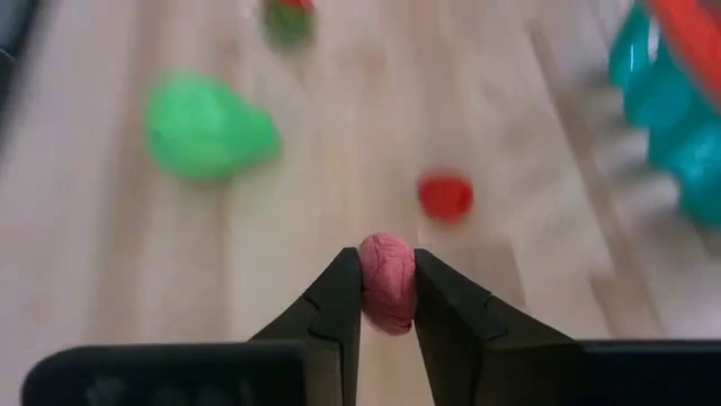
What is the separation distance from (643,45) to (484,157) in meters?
0.087

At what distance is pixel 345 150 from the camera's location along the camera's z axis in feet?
0.658

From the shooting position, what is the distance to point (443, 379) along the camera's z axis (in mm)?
76

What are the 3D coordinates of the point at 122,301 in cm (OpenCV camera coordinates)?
(-11.5, 4.8, 17.5)

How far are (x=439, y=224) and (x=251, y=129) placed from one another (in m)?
0.104

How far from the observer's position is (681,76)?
0.488 feet

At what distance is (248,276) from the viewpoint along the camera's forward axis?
17.7cm

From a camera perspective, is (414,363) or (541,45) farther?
(541,45)

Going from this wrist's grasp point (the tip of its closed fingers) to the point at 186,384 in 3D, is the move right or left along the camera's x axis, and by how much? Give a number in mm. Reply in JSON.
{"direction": "left", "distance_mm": 27}

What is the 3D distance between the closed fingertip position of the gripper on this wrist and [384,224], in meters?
0.074

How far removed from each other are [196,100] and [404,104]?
0.109 metres

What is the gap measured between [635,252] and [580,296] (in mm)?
36

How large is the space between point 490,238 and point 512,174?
0.122 ft

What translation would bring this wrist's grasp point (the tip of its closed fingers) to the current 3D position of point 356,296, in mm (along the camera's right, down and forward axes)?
(-11, 2, -29)

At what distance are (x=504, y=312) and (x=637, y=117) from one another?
176mm

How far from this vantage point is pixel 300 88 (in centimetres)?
21.8

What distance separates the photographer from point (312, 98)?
0.215 m

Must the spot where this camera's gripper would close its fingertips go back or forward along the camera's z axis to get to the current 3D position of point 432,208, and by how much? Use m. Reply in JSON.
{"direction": "forward", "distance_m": 0.067}

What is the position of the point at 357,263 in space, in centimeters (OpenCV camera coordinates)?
(0.0, 1.6, 9.5)

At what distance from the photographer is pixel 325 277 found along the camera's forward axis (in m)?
0.085

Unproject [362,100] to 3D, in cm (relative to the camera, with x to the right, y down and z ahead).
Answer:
(0.2, -5.9, 21.2)

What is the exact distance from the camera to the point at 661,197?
178 mm

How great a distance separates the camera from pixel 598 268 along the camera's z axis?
0.549ft

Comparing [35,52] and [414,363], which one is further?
[35,52]
